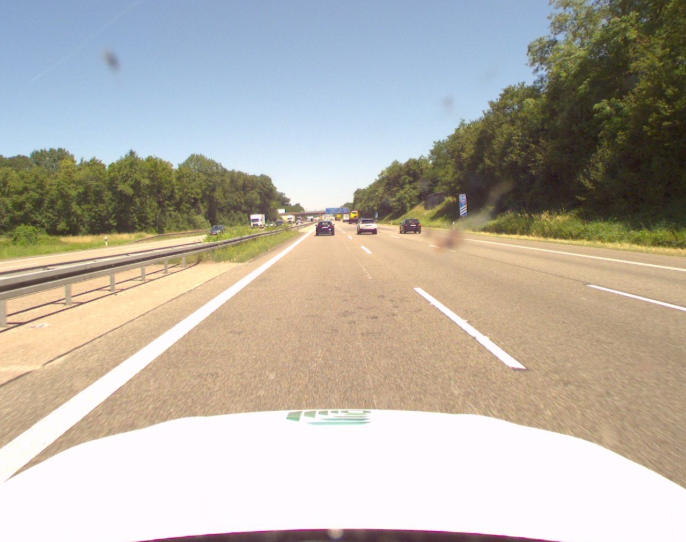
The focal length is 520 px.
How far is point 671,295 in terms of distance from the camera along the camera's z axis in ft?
32.2

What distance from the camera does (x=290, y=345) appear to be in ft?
20.8

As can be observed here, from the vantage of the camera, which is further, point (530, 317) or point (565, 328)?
point (530, 317)

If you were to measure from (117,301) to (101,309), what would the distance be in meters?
0.96

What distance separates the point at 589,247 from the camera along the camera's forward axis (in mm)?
23856

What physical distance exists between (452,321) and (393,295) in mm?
2619

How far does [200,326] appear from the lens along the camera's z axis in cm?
752

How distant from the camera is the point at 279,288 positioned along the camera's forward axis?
38.1ft

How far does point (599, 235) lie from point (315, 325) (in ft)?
84.7

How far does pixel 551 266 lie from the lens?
50.9ft

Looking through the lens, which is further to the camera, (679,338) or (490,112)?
(490,112)

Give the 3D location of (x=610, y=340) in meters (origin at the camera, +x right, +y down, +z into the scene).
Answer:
(3.17, 0.79, 6.47)

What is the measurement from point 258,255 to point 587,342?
58.8 feet

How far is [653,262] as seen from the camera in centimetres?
1642

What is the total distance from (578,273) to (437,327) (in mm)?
7940

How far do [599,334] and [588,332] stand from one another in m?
0.16

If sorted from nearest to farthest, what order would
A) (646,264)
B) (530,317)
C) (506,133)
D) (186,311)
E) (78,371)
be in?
(78,371)
(530,317)
(186,311)
(646,264)
(506,133)

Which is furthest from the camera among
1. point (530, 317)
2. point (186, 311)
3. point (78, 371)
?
point (186, 311)

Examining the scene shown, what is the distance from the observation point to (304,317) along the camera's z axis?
8127mm

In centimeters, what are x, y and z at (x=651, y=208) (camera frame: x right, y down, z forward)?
(1656, -341, 2847)

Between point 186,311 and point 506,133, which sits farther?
point 506,133

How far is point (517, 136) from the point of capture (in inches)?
2050

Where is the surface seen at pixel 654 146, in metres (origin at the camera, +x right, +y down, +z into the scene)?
(17.15, -6.87, 28.86)
